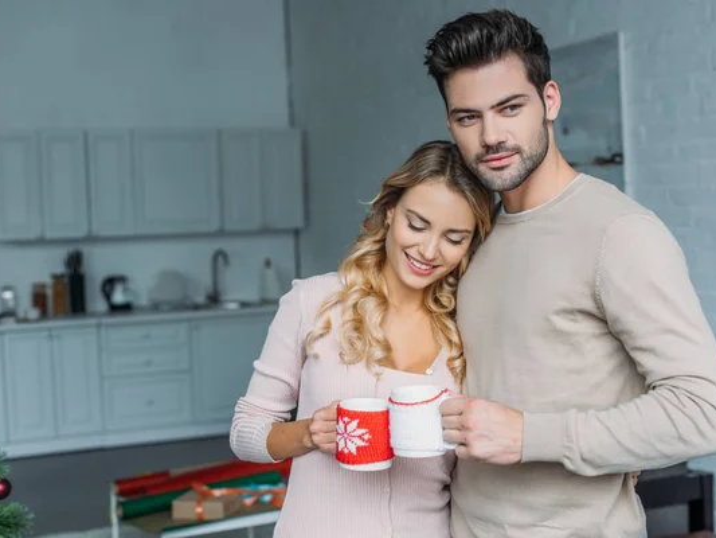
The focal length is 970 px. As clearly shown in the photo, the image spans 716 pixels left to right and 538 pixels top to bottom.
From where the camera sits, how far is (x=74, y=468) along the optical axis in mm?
6000

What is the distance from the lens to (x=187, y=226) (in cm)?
687

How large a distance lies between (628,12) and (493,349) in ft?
8.50

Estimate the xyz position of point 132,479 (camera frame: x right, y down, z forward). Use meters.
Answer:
(-0.83, 0.77, 3.58)

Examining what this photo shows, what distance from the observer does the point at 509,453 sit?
1.38m

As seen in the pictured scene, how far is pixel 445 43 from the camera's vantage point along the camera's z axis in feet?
4.92

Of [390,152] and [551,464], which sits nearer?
[551,464]

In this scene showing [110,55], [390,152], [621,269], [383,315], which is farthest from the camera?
[110,55]

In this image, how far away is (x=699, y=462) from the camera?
11.4 feet

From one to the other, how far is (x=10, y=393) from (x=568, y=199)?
544cm

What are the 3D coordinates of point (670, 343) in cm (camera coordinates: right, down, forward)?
(43, 10, 134)

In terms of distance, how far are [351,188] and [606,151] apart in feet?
9.08

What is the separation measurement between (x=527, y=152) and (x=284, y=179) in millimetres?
5684

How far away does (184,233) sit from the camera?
22.9 ft

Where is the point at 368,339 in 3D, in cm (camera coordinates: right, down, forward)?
(2, 13, 174)

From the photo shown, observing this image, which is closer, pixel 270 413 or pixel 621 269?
pixel 621 269

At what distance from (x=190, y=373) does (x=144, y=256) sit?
1.00 metres

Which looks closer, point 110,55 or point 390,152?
point 390,152

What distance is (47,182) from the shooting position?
6498 mm

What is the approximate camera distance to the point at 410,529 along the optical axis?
5.54ft

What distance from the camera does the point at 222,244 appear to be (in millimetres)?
7319

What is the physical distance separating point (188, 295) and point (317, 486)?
5.61m

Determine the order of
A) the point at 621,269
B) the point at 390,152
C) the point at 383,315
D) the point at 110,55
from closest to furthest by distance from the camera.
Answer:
the point at 621,269
the point at 383,315
the point at 390,152
the point at 110,55
